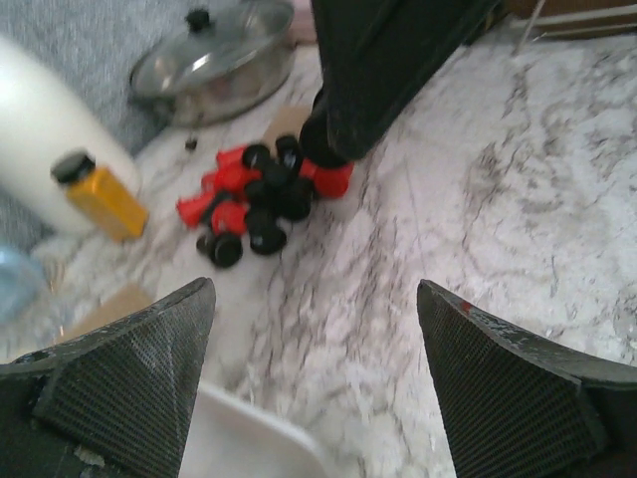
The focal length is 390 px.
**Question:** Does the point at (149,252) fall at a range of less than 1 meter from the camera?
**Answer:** yes

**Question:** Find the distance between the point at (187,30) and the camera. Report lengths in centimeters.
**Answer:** 59.0 centimeters

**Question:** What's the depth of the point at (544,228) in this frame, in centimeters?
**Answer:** 30.6 centimeters

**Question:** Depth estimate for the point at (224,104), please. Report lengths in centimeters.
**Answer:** 54.7 centimeters

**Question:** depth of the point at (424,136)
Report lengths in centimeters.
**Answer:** 42.0 centimeters

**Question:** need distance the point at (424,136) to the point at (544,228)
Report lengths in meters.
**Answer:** 0.166 meters

